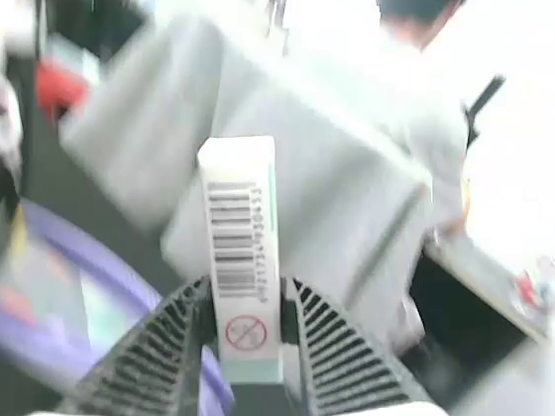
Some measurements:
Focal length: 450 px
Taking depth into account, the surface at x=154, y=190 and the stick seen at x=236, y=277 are 54.4 cm apart.
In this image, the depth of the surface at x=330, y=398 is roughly 8.6 cm.
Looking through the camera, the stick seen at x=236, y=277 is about 12.2 cm away.
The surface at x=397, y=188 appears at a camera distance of 54.4 cm.
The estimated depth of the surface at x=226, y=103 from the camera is 60.3 cm.
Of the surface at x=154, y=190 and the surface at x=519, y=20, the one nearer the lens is the surface at x=154, y=190.
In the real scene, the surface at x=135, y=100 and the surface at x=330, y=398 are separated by 60.2 cm, point to point.
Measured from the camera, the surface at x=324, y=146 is 55.5 cm away.
